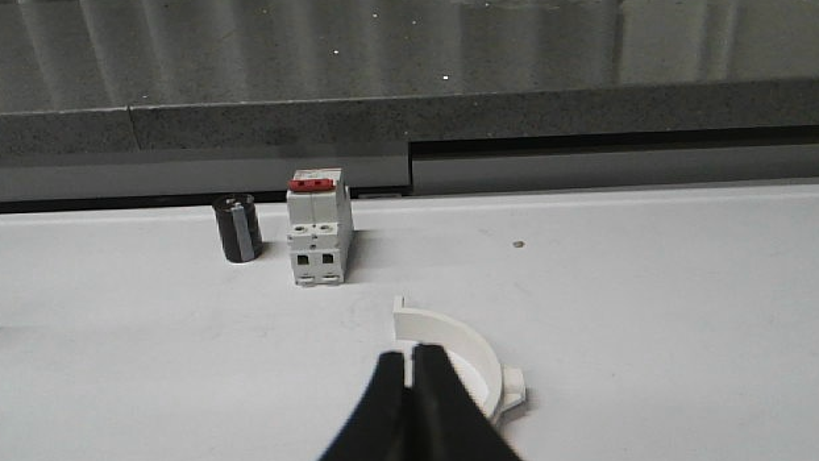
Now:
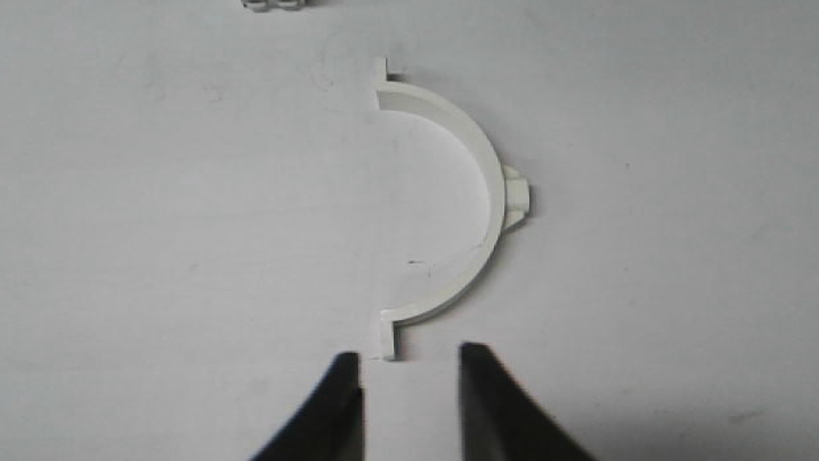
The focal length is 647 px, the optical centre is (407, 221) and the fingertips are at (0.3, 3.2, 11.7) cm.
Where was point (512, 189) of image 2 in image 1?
[508, 375]
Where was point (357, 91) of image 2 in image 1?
[378, 329]
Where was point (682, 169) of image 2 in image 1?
[662, 376]
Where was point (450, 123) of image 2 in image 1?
[455, 338]
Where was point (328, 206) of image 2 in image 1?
[344, 400]
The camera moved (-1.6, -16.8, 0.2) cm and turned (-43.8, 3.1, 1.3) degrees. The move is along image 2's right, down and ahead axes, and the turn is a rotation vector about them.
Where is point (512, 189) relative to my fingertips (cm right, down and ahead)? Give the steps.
Same point in image 1: (508, 375)
Lens distortion: small
Corrected for the turn = (508, 375) rotated by (43.8, -3.1, -1.3) degrees = (479, -160)
Disparity in y = -160 - 189 = -349 px
Pixels from centre = -160 - 221 = -381 px
Depth = (focal length * move down - pixels from centre * move ahead) / disparity = (647 * (-16.8) - (-381) * 0.2) / (-349) = (-10869.6 - (-76.2)) / (-349) = -10793.4 / (-349) = 30.9 cm
Right of the camera = (x - centre x) * depth / focal length = (512 - 407) * 30.9 / 647 = 5.0 cm
Down from the camera = (y - centre y) * depth / focal length = (189 - 221) * 30.9 / 647 = -1.5 cm
Offset = (right, down, depth) - fingertips = (5.0, -1.5, 30.9) - (0.3, 3.2, 11.7) = (4.7, -4.7, 19.2) cm
Would closing now pinch that exact spot? no
